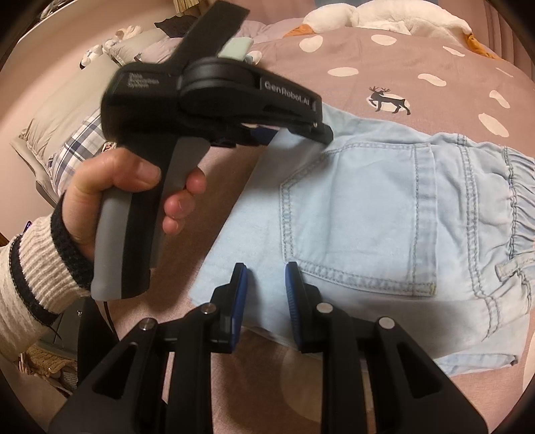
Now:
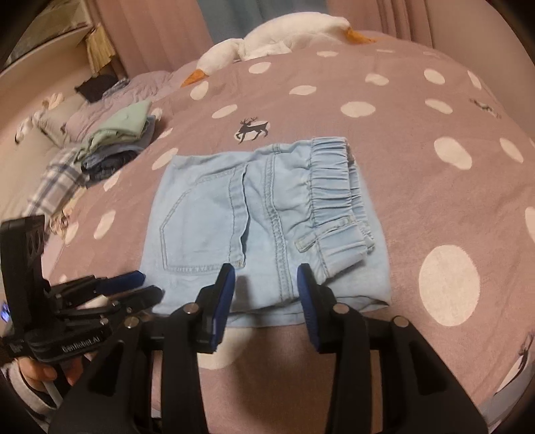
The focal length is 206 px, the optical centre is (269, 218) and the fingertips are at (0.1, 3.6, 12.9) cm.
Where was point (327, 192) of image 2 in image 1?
[526, 217]
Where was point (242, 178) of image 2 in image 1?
[434, 161]
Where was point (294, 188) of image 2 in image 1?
[503, 200]
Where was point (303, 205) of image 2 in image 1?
[508, 225]
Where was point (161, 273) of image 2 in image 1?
[278, 263]
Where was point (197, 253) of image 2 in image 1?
[362, 255]
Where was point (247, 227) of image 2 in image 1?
[436, 232]
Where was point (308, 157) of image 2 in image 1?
[508, 165]
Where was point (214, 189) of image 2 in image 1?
[390, 161]
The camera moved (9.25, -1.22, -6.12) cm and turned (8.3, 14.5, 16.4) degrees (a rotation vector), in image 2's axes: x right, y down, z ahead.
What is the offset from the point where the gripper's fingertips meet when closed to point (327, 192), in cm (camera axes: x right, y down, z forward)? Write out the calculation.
Match in image 1: (526, 217)
Lens distortion: too large to triangulate
Depth ~ 14.6 cm
Right of the camera ~ 4.3 cm
Down from the camera ~ -1.9 cm
Offset = (right, down, depth) - fingertips = (4.3, -1.9, 14.6) - (0.1, 3.6, 12.9) = (4.2, -5.5, 1.7) cm
Between the fingers? no
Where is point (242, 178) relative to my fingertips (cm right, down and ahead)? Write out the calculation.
Match in image 1: (434, 161)
Lens distortion: too large to triangulate
Depth ~ 18.9 cm
Right of the camera = (x - centre x) * depth / focal length = (242 - 269) * 18.9 / 206 = -2.5 cm
Down from the camera = (y - centre y) * depth / focal length = (178 - 218) * 18.9 / 206 = -3.7 cm
Offset = (right, down, depth) - fingertips = (-2.5, -3.7, 18.9) - (0.1, 3.6, 12.9) = (-2.6, -7.3, 6.0) cm
Between the fingers? no
